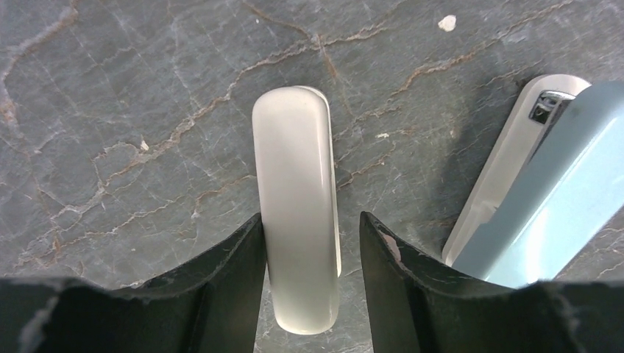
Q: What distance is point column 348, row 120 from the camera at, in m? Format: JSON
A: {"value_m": 0.153}
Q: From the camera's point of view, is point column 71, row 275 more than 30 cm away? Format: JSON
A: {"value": false}
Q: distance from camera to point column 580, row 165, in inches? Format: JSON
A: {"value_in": 4.0}
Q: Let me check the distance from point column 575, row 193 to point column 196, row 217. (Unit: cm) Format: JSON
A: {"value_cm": 17.2}
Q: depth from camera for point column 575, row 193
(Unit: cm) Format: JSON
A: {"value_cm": 10.7}
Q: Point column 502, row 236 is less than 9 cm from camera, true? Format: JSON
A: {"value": false}
